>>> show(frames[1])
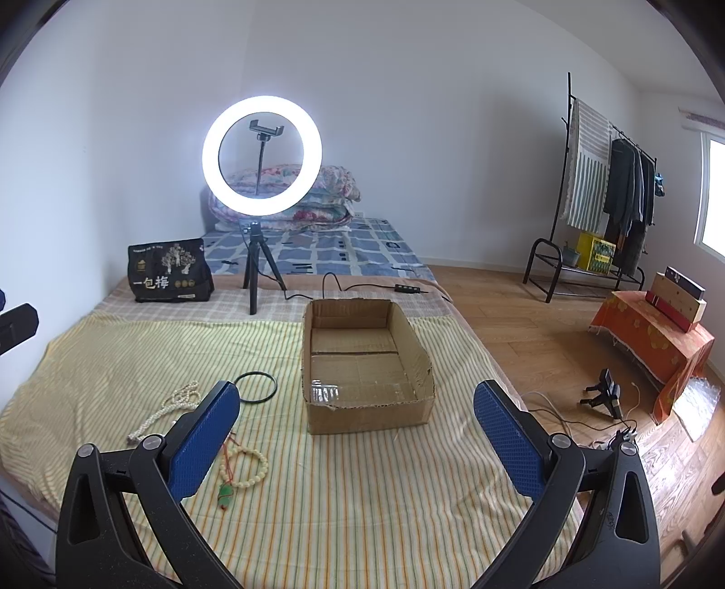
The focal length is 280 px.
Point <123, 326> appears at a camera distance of 458 mm.
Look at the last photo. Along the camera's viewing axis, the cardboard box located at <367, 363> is 459 mm out.
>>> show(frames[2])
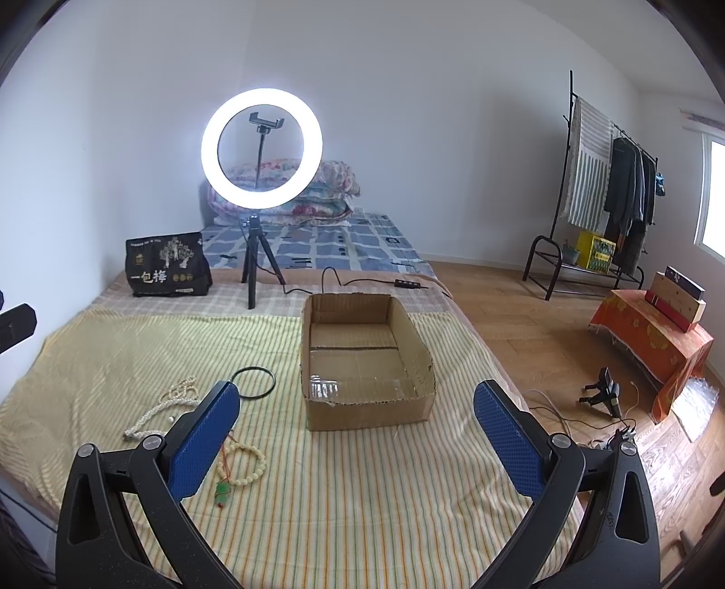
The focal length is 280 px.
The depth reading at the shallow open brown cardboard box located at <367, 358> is 455 mm.
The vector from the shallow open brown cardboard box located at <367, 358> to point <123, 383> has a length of 422 mm.
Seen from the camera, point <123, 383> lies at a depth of 322 mm.
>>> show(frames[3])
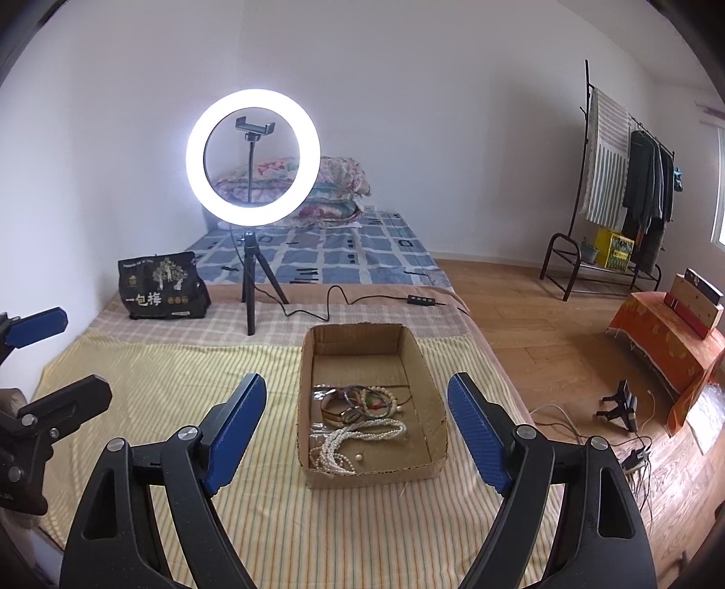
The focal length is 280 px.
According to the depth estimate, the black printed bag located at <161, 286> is 523 mm from the camera.
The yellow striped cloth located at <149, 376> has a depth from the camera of 388 mm.
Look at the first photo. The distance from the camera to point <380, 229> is 1480 mm.
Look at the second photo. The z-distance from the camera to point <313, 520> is 218 mm.
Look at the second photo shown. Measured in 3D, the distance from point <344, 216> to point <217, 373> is 1079 mm.
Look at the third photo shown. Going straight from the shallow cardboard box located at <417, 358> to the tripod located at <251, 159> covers 437 mm.
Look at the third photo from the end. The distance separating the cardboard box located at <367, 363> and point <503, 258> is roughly 1953 mm.
